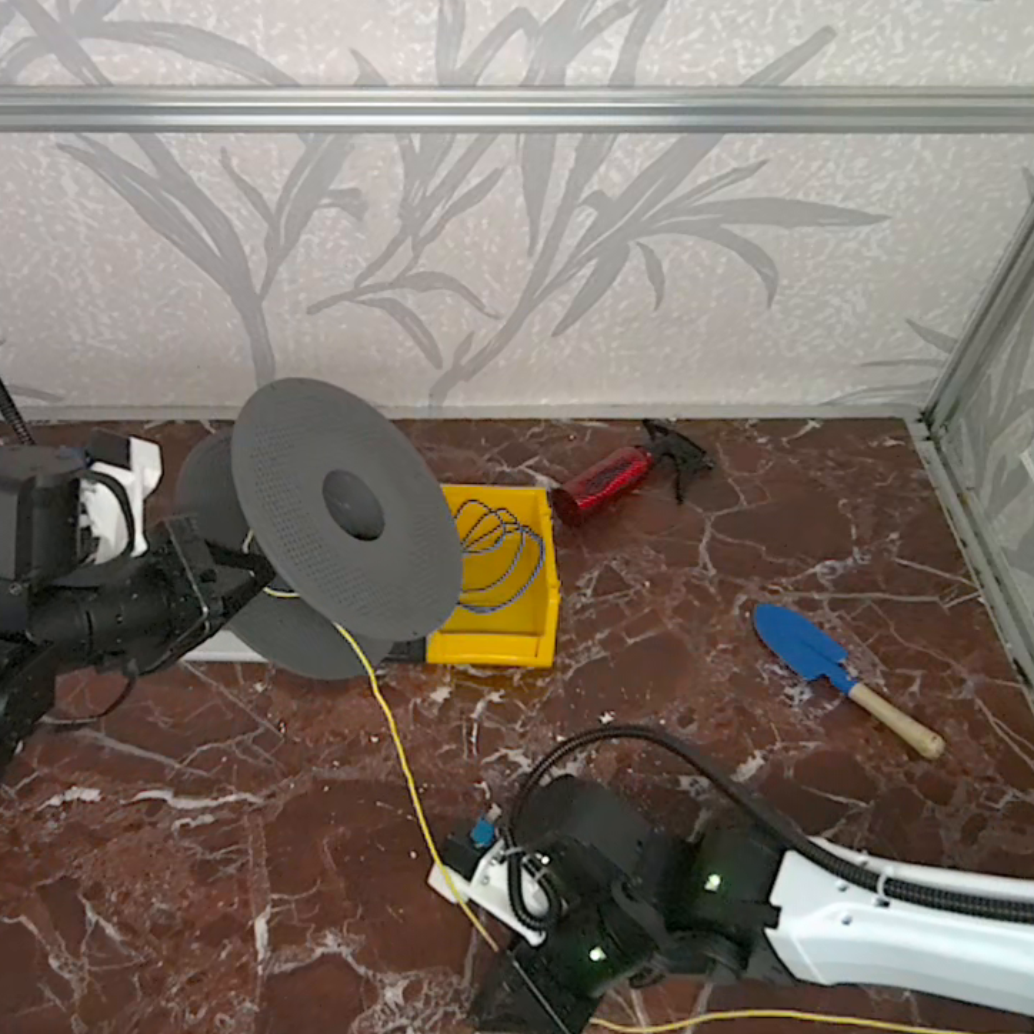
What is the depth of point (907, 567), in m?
1.11
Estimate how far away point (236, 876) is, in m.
0.90
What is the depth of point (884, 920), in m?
0.53
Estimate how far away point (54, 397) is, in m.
1.27
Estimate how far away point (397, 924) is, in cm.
86.8
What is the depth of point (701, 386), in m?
1.26
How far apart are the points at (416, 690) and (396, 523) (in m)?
0.33
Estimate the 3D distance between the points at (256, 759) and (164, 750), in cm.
8.5
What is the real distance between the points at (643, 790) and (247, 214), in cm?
68.0
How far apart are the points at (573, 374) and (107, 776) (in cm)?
68.4
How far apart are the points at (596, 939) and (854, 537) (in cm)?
63.6
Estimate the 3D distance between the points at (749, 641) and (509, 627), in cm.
24.0
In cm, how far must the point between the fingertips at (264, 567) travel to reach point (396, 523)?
9.6
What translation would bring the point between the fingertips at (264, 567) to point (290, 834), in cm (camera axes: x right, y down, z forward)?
-0.3, 24.4, 20.7
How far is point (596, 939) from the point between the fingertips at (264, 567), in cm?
32.1
